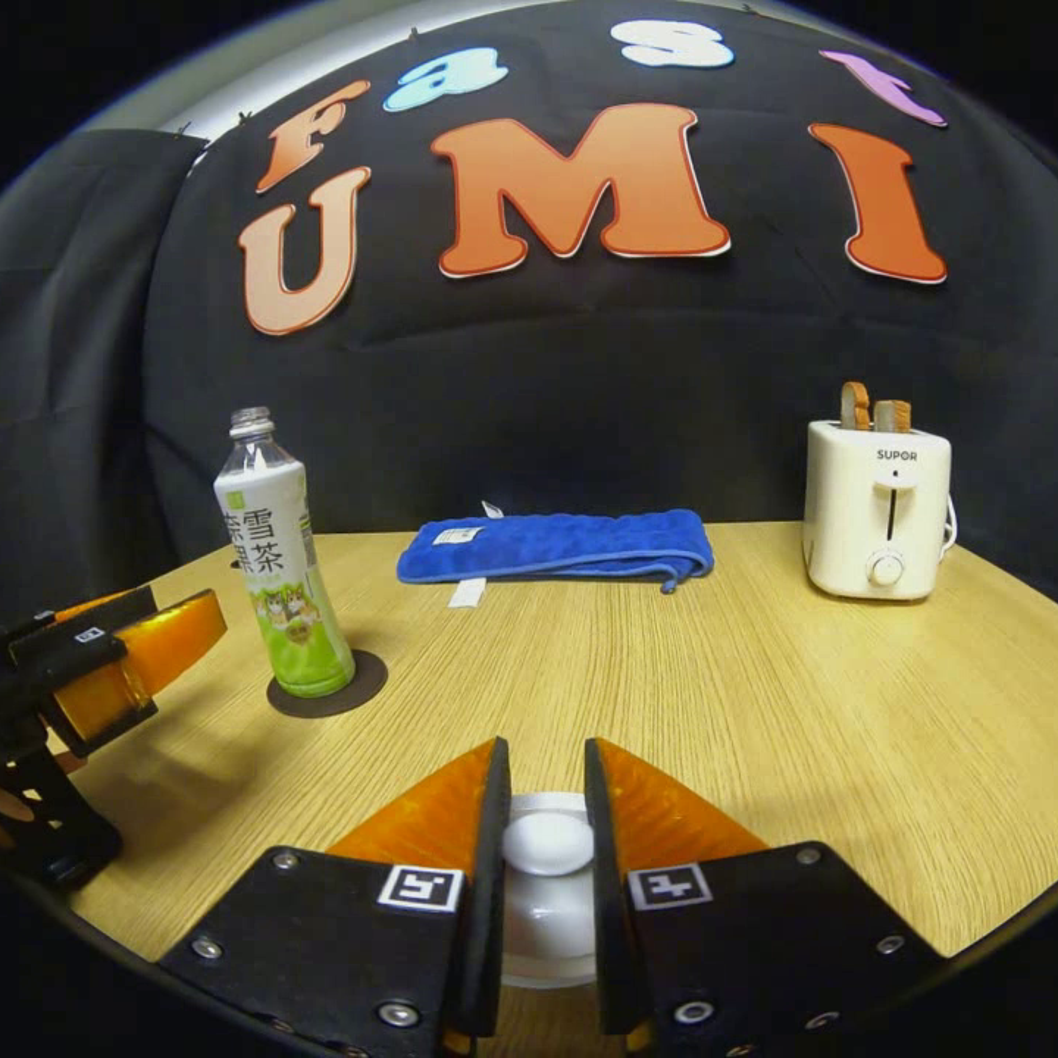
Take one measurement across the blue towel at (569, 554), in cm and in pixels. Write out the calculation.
True span ~ 37.8 cm
Edges: (398, 562), (711, 548)
Apparent span = sqrt((711 - 398)**2 + (562 - 548)**2) = 313 px
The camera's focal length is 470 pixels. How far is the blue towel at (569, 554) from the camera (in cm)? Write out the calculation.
Distance from the camera = focal length * true span / apparent span = 470 * 37.8 / 313 = 56.8 cm
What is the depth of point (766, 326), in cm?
51.1
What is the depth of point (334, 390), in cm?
67.4
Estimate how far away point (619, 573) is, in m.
0.497
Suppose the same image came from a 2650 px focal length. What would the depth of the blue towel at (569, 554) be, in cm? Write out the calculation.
Distance from the camera = focal length * true span / apparent span = 2650 * 37.8 / 313 = 320.0 cm
